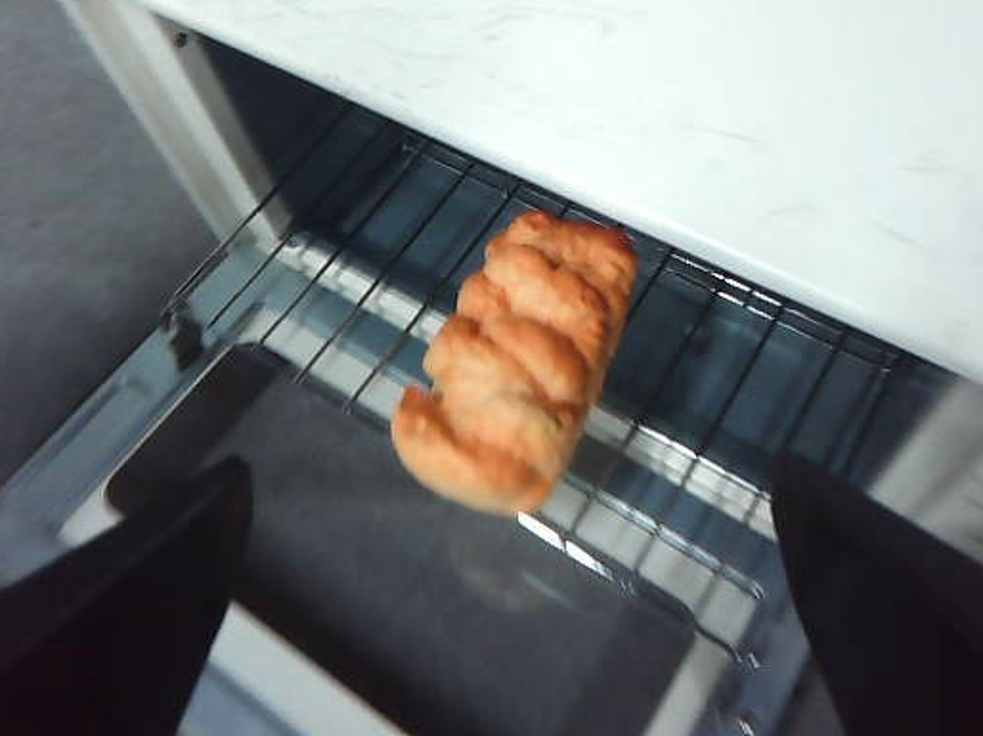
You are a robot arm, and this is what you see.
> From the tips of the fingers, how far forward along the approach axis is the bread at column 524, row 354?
126 mm ahead.
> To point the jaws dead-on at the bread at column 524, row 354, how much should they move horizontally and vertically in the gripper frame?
You'd move 4 mm to the right and 43 mm down.
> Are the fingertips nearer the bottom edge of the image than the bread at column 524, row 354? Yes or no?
Yes.
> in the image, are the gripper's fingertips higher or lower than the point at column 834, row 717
The gripper's fingertips are higher in the image.
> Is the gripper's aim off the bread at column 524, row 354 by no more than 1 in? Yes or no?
No.
